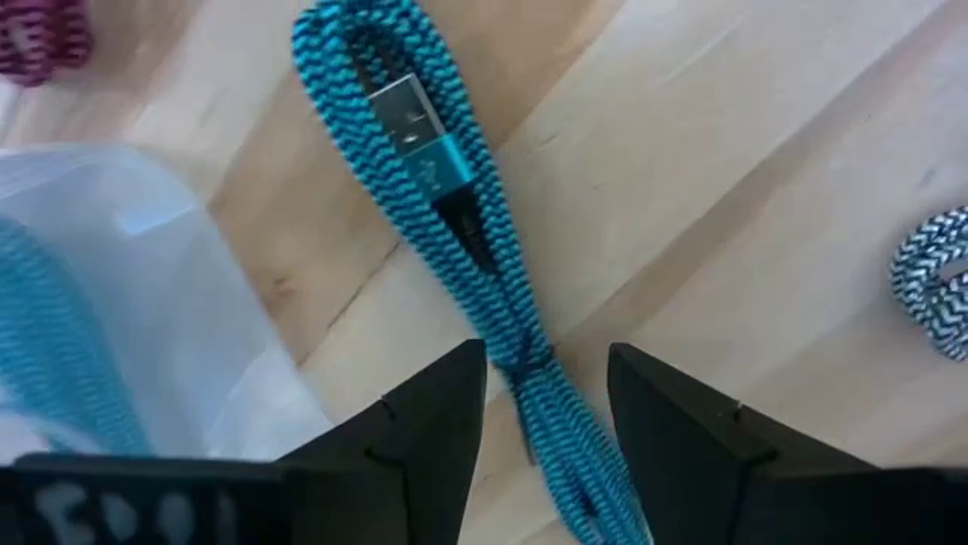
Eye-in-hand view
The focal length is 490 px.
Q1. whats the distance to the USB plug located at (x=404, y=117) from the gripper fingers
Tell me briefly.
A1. The separation between the fingertips and the USB plug located at (x=404, y=117) measures 58 mm.

